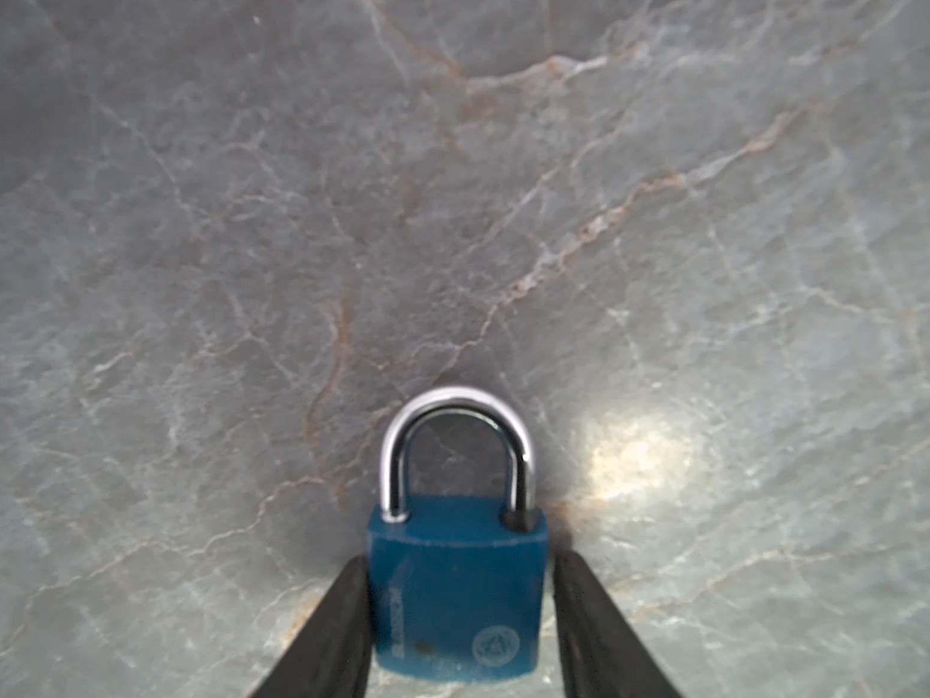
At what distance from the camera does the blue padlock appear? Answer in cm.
8.0 centimetres
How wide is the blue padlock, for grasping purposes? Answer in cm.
3.7 centimetres
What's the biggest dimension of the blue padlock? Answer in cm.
6.1 centimetres
